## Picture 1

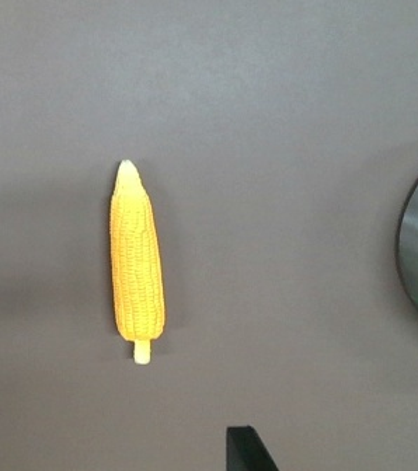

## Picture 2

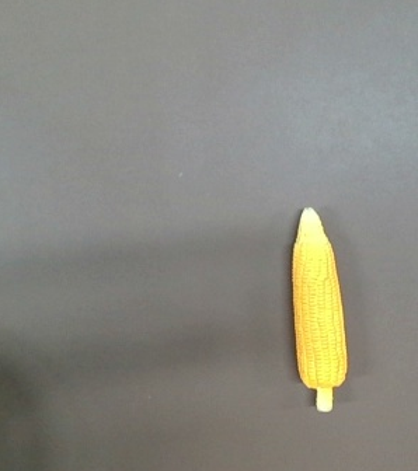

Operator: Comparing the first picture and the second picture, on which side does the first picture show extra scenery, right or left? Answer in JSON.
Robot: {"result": "right"}
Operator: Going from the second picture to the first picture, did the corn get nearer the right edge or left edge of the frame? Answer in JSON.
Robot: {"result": "left edge"}
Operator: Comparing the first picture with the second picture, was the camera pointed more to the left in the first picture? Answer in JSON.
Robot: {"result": "no"}
